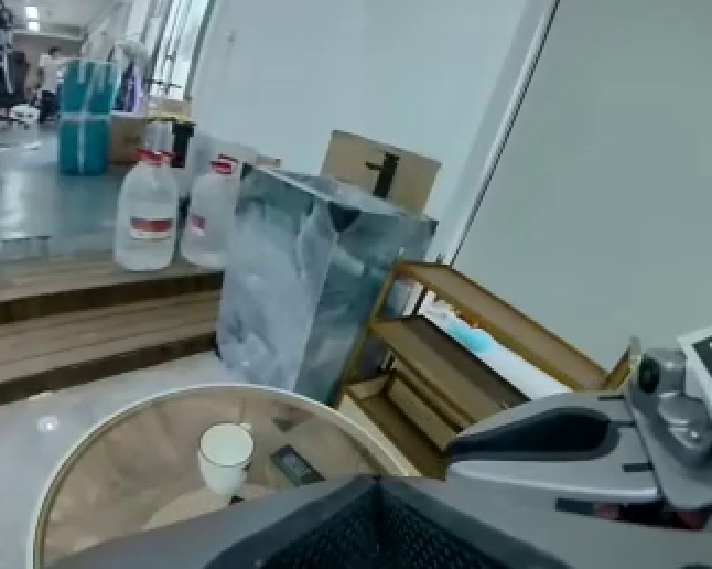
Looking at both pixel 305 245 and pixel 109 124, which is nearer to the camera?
pixel 305 245

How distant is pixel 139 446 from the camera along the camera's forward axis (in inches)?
18.63

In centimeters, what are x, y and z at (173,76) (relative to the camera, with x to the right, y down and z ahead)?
(-201.0, -232.2, 315.6)

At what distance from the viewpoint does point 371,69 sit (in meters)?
1.346

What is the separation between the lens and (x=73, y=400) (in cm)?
86.7

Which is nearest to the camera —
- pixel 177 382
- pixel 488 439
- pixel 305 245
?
pixel 488 439

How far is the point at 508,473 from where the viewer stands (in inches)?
5.13

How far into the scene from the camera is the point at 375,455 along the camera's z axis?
1.935 feet

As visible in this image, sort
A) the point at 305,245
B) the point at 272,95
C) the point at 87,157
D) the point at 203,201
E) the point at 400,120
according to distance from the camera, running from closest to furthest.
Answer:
the point at 305,245 < the point at 400,120 < the point at 203,201 < the point at 272,95 < the point at 87,157

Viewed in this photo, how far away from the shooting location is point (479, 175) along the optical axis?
126.2 cm

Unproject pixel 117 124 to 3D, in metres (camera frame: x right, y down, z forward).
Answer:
(-1.885, -1.298, 2.240)

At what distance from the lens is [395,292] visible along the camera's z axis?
108.3 cm

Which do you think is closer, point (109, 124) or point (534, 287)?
point (534, 287)

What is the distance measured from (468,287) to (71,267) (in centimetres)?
155.3

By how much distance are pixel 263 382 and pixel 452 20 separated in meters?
1.529

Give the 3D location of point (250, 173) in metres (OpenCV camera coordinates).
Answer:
(-0.339, -0.360, 1.032)

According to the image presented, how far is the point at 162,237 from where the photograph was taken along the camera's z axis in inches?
53.30

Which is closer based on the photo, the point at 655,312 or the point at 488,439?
the point at 488,439

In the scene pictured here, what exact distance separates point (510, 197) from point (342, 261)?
0.811m

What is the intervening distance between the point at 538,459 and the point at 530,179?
1321 millimetres

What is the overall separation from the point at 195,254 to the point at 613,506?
5.663ft

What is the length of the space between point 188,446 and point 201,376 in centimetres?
72.3

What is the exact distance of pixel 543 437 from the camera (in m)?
0.167
